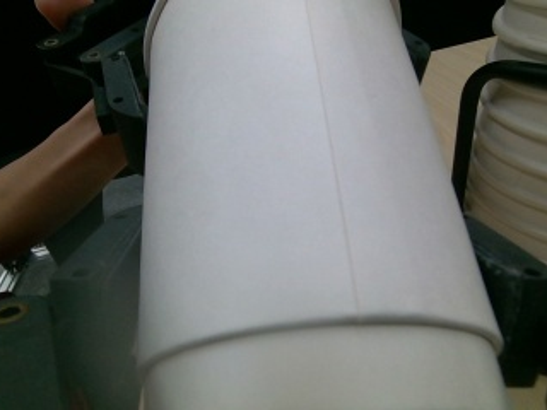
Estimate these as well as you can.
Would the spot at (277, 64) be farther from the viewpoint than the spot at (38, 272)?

No

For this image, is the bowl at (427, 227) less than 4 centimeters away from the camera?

No bowl visible

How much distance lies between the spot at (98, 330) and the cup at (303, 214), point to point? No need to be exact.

4 centimeters

